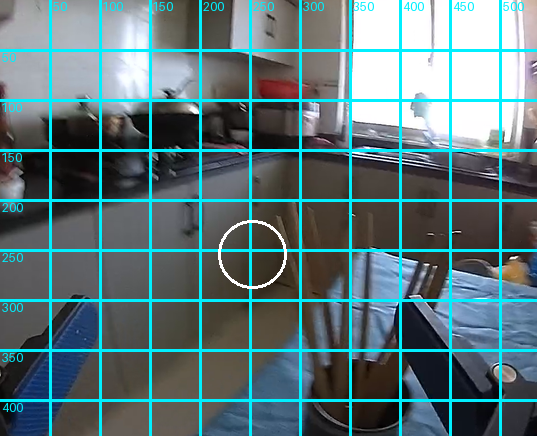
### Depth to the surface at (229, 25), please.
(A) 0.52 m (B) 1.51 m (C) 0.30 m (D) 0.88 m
B

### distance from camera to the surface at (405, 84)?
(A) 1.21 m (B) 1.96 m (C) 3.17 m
B

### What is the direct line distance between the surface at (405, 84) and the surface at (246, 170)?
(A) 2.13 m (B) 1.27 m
B

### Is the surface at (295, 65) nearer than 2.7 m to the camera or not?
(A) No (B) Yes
B

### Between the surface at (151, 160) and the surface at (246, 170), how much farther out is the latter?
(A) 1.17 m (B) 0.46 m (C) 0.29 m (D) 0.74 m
C

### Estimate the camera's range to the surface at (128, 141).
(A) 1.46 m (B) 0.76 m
A

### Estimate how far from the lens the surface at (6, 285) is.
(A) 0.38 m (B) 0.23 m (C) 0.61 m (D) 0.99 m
C

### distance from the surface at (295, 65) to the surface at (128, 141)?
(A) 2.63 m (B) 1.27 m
B

